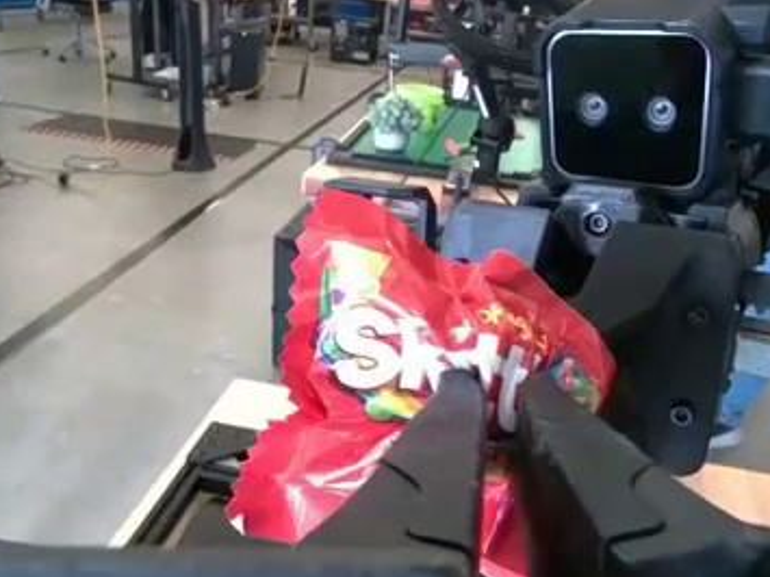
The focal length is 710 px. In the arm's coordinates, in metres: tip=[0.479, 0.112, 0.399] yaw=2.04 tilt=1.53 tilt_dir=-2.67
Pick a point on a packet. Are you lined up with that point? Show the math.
Packet: at (393, 404)
Going straight down, the gripper lands at: (496, 412)
Offset right in the picture ≈ -0.016 m
Offset up in the picture ≈ -0.002 m
Picture right, in the arm's axes = (cos(yaw), sin(yaw)) = (cos(2.04), sin(2.04)) = (-0.452, 0.892)
Picture up, in the arm's axes = (-sin(yaw), cos(yaw)) = (-0.892, -0.452)
Move = offset right × picture right + offset up × picture up = -0.016 × (-0.452, 0.892) + (-0.002) × (-0.892, -0.452) = (0.009, -0.013) m
Target = tip + move = (0.479, 0.112) + (0.009, -0.013) = (0.488, 0.099) m
Distance to move = √(0.009² + (-0.013)²) = 0.016 m
Lined up (within 0.02 m)? 0.016 < 0.02, so yes
